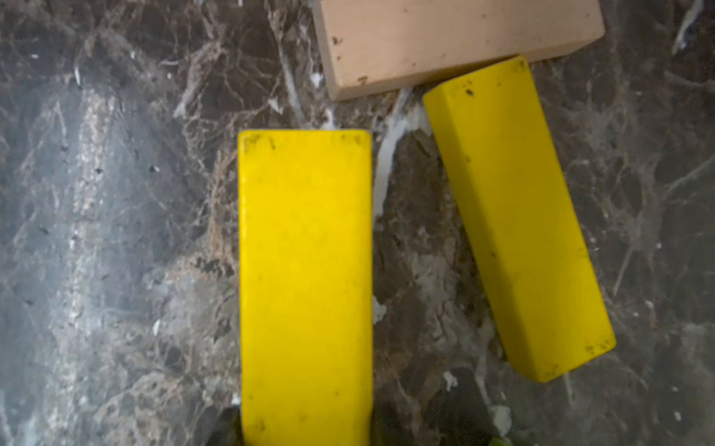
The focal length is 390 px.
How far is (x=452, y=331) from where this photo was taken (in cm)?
13.4

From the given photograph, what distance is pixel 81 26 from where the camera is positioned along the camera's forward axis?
0.333 ft

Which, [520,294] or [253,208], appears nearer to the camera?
[253,208]

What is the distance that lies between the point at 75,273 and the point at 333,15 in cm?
10.2

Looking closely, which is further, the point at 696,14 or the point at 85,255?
the point at 696,14

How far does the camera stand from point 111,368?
0.349 ft

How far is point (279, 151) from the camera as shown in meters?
0.081

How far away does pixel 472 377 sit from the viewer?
0.137 m

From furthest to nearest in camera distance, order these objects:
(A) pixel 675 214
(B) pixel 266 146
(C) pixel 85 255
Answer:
1. (A) pixel 675 214
2. (C) pixel 85 255
3. (B) pixel 266 146

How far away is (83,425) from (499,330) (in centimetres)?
13.0

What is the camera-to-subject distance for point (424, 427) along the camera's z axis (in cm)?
13.2

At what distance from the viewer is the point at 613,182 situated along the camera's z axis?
0.498 feet

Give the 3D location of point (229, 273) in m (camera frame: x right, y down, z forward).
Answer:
(-0.040, 0.014, 0.115)

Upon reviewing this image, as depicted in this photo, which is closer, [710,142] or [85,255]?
[85,255]

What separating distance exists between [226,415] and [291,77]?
0.297 feet

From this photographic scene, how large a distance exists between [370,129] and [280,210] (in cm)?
5.5

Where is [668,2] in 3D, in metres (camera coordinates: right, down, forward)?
(0.114, -0.077, 0.157)

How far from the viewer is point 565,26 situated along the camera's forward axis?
0.128 meters

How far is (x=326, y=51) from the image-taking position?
0.363 ft

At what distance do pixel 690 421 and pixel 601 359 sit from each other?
1.72 inches

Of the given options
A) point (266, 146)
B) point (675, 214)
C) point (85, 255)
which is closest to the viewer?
point (266, 146)

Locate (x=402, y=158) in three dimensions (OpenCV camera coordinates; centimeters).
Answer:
(1.4, -2.0, 12.9)

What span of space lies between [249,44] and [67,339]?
0.323ft
